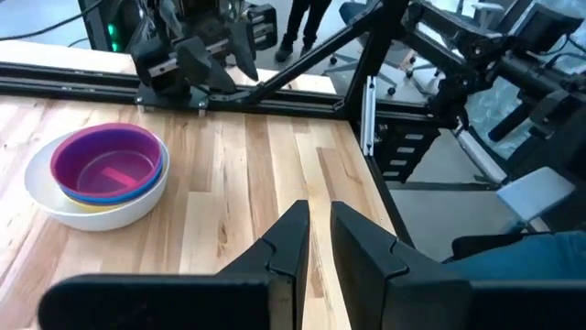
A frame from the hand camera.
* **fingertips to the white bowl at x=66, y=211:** 35.2 cm
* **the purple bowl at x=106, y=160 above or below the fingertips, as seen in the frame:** above
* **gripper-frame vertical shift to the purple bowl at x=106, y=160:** down: 7.4 cm
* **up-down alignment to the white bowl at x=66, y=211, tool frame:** down: 10.4 cm
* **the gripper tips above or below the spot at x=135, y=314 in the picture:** above
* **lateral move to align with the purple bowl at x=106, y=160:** left: 27.1 cm
